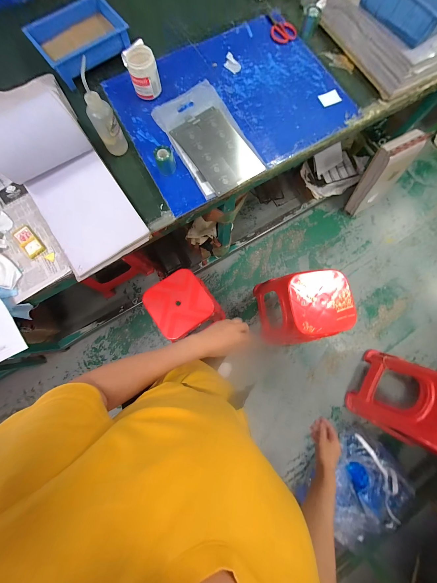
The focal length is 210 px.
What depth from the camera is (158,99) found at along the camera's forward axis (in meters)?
0.783

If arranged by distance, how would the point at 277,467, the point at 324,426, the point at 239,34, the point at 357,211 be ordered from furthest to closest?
1. the point at 357,211
2. the point at 277,467
3. the point at 239,34
4. the point at 324,426

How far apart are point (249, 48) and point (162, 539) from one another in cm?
133.1

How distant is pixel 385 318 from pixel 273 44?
157.4cm

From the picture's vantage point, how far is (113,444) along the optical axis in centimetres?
15.5

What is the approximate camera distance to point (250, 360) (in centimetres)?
134.0

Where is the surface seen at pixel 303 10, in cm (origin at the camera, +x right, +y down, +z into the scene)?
(34.3, -114.0, 83.5)

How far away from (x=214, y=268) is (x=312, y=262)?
2.301 ft

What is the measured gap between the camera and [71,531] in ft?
0.356

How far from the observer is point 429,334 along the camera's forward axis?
1.360 meters

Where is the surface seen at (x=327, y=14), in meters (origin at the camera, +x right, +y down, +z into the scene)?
(0.429, -1.093, 0.812)

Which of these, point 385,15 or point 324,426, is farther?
point 385,15

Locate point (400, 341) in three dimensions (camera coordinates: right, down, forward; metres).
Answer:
(1.191, 0.325, 1.348)

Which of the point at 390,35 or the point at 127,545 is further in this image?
the point at 390,35

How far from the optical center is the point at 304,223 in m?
1.530

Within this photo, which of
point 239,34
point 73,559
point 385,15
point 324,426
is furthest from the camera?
point 239,34

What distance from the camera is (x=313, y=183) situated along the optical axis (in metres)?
1.452

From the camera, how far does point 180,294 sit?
0.974m

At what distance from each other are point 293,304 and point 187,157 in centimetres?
74.0

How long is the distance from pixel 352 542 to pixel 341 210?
1895mm

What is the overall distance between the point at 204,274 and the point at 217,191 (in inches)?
31.66

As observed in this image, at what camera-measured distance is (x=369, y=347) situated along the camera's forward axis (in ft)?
4.487

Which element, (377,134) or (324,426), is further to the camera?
(377,134)
